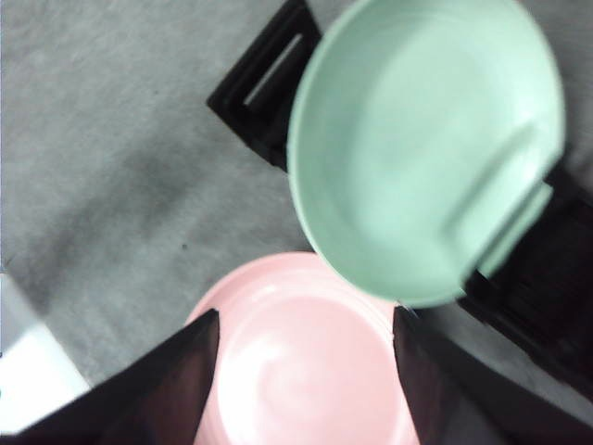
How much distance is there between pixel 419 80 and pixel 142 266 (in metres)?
0.30

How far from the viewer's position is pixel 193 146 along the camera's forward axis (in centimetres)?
42.6

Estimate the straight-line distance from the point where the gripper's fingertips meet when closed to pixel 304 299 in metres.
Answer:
0.22

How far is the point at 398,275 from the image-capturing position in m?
0.28

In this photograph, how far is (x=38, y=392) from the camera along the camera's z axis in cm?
40.1

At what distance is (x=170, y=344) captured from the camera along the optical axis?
98mm

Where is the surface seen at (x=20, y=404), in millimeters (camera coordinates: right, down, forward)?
(-274, 178, 403)

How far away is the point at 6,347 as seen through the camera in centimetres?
42.6

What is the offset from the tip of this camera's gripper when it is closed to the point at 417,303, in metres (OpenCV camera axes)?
(0.073, 0.024, 0.150)

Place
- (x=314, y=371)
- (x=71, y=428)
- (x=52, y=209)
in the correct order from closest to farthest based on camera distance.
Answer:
(x=71, y=428) → (x=314, y=371) → (x=52, y=209)

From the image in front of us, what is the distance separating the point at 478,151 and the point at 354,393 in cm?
19.9

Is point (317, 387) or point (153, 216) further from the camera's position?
point (153, 216)

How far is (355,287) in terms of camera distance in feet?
0.84

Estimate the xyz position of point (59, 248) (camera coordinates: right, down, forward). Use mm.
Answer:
(-256, 29, 441)

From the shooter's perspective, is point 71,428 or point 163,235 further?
point 163,235

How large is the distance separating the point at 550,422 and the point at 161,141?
43.4 centimetres

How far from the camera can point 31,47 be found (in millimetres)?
546

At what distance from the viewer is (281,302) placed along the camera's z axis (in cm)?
34.2

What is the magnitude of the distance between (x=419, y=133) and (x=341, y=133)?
0.06 meters

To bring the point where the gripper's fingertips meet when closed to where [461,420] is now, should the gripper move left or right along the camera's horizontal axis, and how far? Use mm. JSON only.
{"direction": "right", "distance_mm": 28}

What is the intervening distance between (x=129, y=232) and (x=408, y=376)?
37.6 centimetres

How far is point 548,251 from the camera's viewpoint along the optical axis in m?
0.29

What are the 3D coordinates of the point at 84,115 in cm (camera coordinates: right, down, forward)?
(-25.2, -12.2, 48.3)

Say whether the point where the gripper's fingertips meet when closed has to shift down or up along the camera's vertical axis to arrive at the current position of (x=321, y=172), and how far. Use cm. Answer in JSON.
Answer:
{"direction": "up", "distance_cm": 6.0}

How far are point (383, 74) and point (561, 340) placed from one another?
0.675 feet

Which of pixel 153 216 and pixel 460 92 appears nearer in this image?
pixel 460 92

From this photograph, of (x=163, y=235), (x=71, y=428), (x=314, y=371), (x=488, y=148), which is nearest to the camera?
(x=71, y=428)
